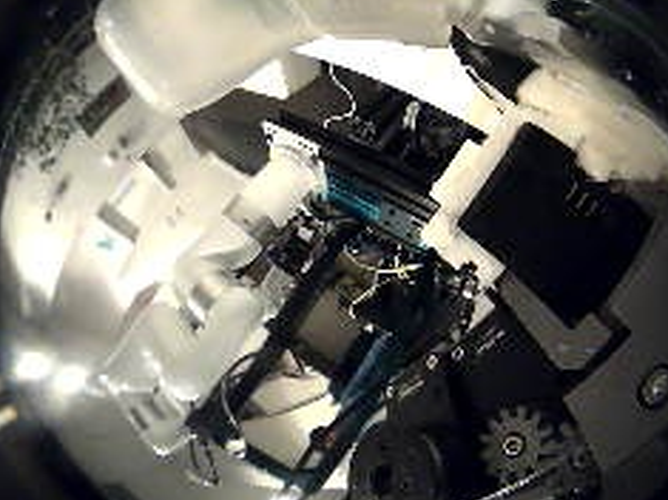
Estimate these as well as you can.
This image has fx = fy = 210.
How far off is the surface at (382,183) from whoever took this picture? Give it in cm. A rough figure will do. I'd say 30 centimeters.
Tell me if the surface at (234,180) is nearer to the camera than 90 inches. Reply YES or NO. NO.
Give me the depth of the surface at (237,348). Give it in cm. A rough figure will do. The surface at (237,348) sits about 28 centimeters away.
